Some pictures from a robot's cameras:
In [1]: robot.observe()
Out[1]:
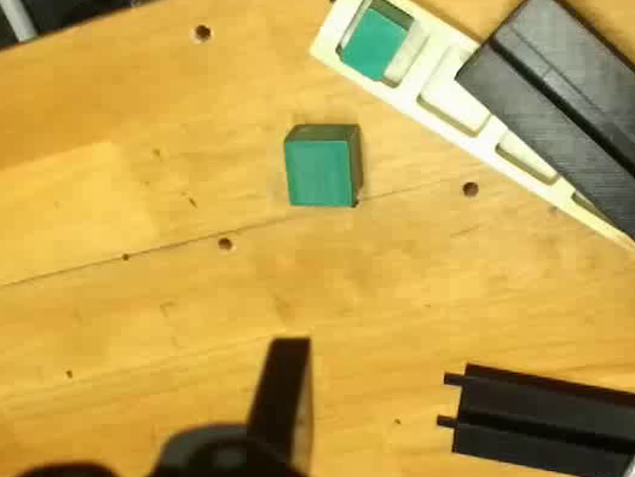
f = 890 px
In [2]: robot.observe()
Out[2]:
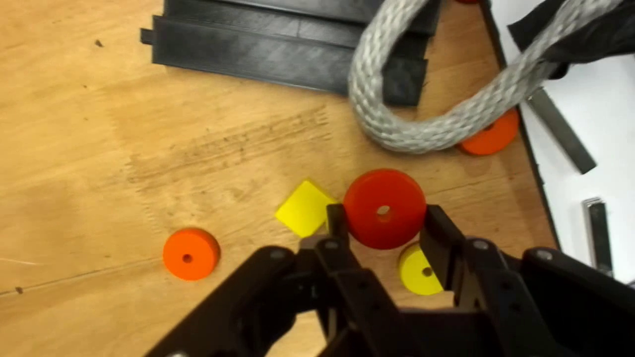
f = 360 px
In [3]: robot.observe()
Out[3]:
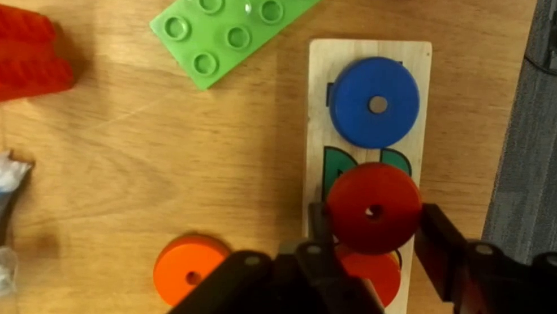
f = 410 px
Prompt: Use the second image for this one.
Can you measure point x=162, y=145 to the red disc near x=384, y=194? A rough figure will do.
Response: 15 centimetres

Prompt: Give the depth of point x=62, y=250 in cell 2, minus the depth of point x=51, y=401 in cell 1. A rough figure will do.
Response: -42 centimetres

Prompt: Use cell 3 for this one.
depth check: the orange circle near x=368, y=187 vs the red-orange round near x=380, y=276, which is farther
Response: The red-orange round

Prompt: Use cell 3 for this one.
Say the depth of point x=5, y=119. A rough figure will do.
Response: 18 centimetres

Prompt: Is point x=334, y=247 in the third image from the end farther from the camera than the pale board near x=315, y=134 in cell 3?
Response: Yes

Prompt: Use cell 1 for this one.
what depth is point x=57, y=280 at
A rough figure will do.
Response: 62 centimetres

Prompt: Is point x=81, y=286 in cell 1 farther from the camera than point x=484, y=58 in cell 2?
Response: Yes

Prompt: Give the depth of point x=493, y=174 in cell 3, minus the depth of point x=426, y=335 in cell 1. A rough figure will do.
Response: -35 centimetres

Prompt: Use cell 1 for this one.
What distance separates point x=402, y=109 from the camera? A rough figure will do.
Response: 49 centimetres

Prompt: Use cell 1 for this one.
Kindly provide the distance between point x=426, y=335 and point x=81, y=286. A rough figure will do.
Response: 24 centimetres

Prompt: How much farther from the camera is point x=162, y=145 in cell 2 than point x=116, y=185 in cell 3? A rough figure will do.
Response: 4 centimetres

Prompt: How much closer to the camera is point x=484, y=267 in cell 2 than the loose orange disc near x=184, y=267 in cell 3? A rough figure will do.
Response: 9 centimetres

